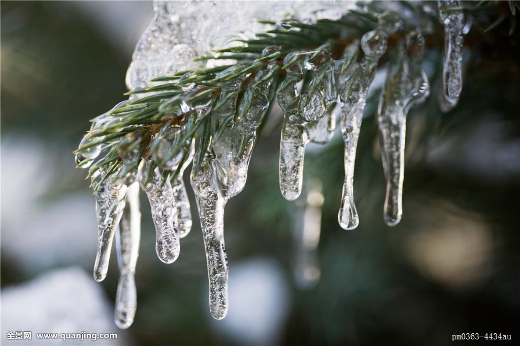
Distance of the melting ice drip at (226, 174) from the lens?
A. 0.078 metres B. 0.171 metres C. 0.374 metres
B
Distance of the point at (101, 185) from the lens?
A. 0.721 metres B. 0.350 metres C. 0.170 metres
C
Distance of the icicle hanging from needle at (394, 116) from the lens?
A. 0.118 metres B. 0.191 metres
B
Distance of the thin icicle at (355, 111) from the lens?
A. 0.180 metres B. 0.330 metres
A
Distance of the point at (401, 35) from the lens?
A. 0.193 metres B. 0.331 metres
A
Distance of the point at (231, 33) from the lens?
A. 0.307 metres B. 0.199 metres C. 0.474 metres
B
